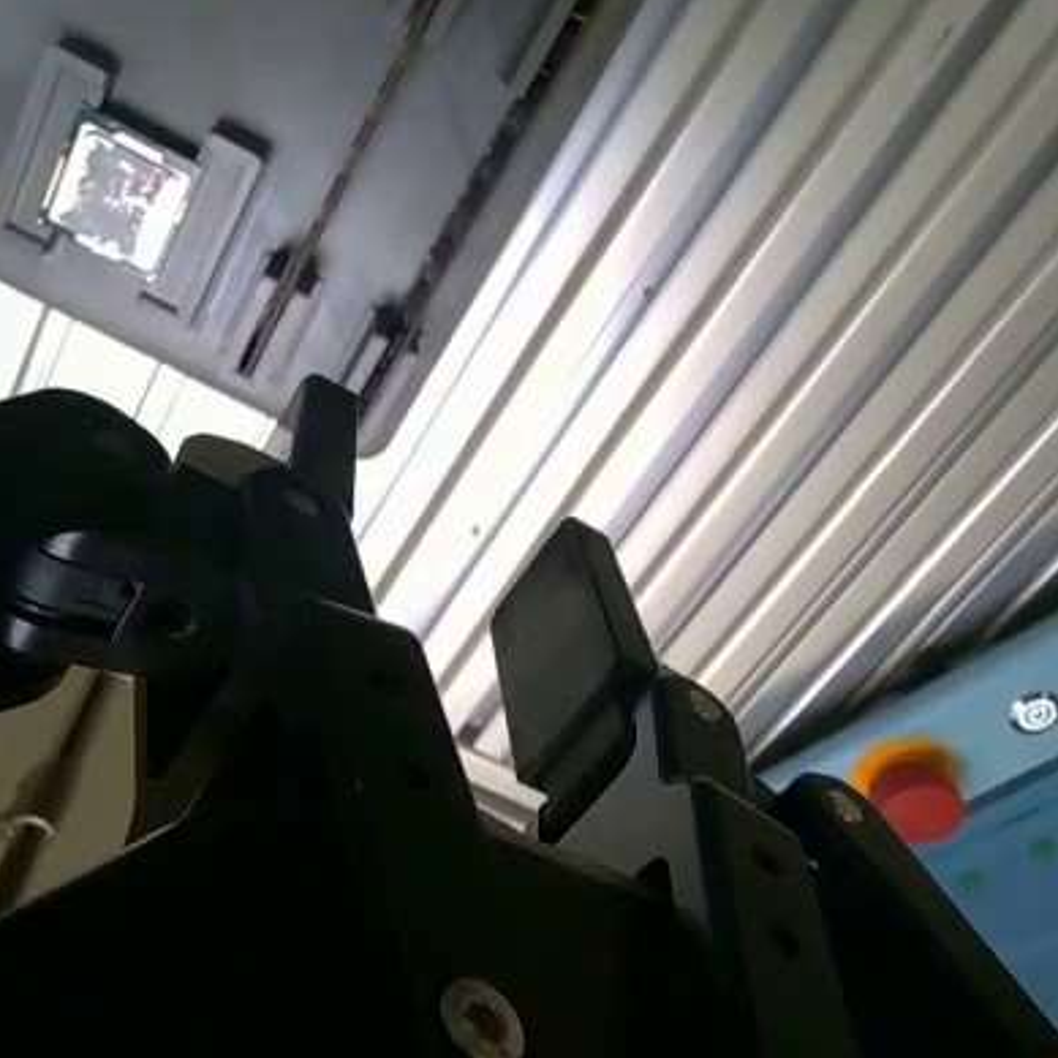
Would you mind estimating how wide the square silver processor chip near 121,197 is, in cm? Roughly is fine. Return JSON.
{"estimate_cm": 4}
